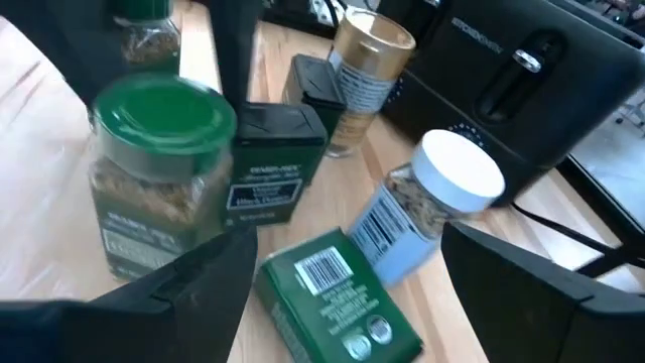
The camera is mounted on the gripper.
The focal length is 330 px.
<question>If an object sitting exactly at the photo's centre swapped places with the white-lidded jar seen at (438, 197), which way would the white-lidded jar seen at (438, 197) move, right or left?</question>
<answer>Left</answer>
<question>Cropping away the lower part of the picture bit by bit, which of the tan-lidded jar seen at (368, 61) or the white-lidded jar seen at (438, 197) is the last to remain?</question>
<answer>The tan-lidded jar</answer>
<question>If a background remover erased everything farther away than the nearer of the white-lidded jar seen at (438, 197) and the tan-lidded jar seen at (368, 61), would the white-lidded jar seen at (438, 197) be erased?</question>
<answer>No</answer>
